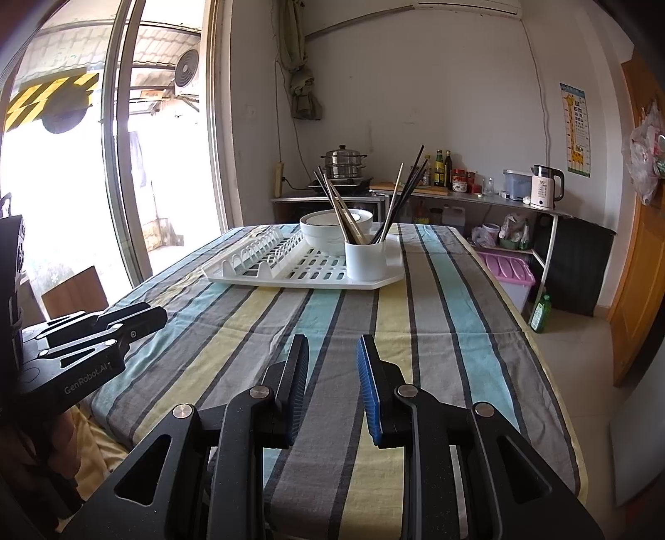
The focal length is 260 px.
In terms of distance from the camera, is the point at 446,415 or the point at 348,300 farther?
the point at 348,300

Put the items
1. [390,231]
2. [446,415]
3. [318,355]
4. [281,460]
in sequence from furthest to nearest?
[390,231] > [318,355] > [281,460] > [446,415]

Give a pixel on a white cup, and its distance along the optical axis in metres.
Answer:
(366, 260), 0.391 metres

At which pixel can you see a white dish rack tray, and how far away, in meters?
[258,281], 0.421 meters

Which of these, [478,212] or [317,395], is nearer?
[317,395]

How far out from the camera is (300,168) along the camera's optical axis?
1.79 metres

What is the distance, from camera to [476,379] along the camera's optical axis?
21.7cm

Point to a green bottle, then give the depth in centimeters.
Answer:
(540, 312), 112.4 centimeters

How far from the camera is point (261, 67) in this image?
118.0 cm

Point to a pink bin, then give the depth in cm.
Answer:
(509,274), 119.7 cm

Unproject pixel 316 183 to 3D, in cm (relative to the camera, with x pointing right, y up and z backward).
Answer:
(-8.5, 57.5, -147.1)

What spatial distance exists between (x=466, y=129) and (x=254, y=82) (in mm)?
1397

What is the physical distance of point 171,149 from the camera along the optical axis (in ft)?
7.68

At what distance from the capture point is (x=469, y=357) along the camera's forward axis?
247 mm

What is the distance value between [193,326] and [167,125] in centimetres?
325.1

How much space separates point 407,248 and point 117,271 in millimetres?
1217

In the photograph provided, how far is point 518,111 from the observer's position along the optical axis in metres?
1.08

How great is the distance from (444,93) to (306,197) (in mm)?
1215

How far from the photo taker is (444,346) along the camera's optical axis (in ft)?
0.89

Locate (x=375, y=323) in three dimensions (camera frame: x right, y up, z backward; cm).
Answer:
(5.7, -5.8, -32.2)

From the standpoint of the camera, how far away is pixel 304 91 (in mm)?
1509
